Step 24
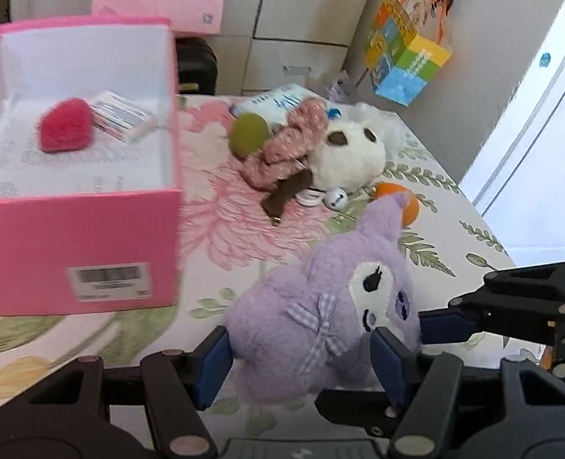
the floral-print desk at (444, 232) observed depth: 0.390 m
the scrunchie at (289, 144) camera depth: 0.333 m
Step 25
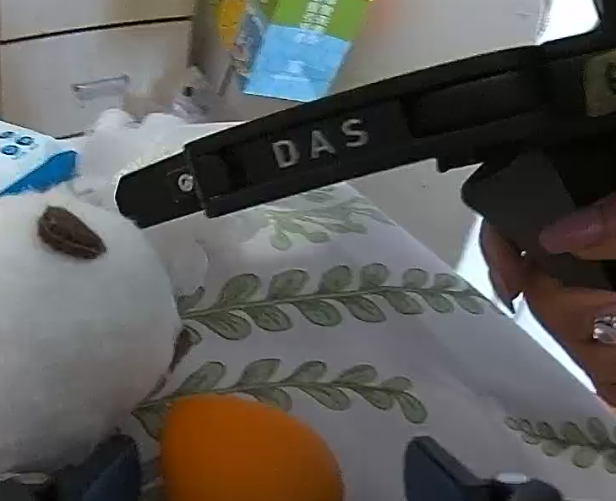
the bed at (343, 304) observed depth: 0.242 m
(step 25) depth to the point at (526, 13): 0.532 m
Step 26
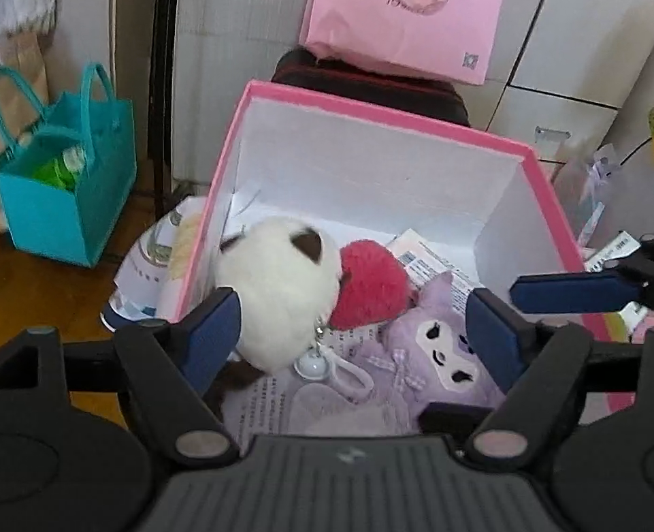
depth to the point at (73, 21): 0.922 m
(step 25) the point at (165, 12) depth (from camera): 0.987 m
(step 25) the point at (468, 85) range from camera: 0.125 m
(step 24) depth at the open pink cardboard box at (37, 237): 0.172 m
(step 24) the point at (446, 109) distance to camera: 0.822 m
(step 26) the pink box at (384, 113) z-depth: 0.316 m
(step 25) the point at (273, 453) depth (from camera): 0.134 m
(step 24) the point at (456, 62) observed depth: 0.767 m
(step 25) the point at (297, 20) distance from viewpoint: 0.646 m
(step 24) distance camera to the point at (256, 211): 0.343 m
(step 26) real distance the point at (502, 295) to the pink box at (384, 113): 0.151 m
